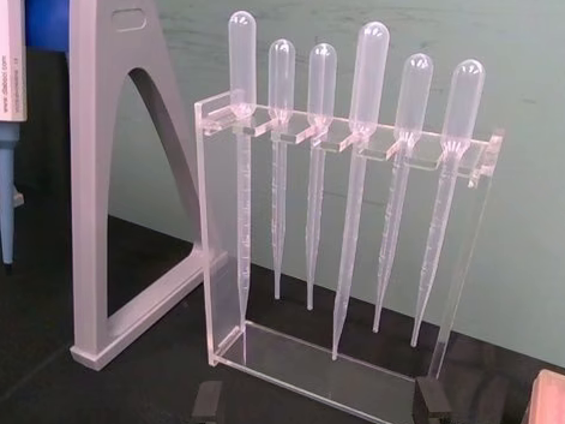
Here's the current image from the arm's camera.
**Which sits in front relative to the camera, the point at [4, 236] or the point at [179, 67]? Reply in plain English.**
The point at [4, 236], I think.

**What's the distance to the point at [228, 302] from the camera position? Reply in plain English.**
I'd say 0.328 meters.

**Please identify which of the point at [37, 286] and the point at [458, 353] is nearest the camera. Reply in plain English.**
Going with the point at [458, 353].

**From where this photo was taken, how far away is the point at [12, 97]? Reply in plain English.**
I'd say 0.292 meters.

